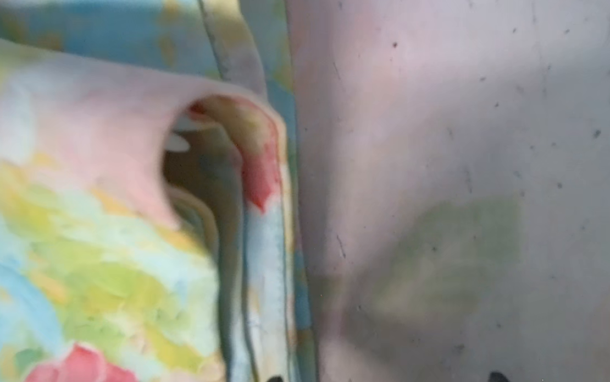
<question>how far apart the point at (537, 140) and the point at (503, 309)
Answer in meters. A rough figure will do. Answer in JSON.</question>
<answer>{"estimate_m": 0.05}</answer>
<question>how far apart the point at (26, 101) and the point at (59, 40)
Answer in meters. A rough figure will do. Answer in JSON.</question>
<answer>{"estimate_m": 0.06}</answer>
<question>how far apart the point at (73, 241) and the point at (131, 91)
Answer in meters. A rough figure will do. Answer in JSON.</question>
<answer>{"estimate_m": 0.05}</answer>
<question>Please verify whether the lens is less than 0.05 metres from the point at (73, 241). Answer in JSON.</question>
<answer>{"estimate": false}</answer>
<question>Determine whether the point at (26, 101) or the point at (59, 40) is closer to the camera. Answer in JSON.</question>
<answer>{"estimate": "point at (26, 101)"}</answer>
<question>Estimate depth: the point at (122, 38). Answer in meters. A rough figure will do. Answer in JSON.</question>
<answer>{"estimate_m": 0.12}</answer>
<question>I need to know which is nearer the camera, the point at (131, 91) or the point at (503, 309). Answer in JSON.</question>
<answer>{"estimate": "point at (131, 91)"}</answer>
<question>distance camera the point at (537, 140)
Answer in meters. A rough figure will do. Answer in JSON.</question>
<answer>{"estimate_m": 0.09}</answer>
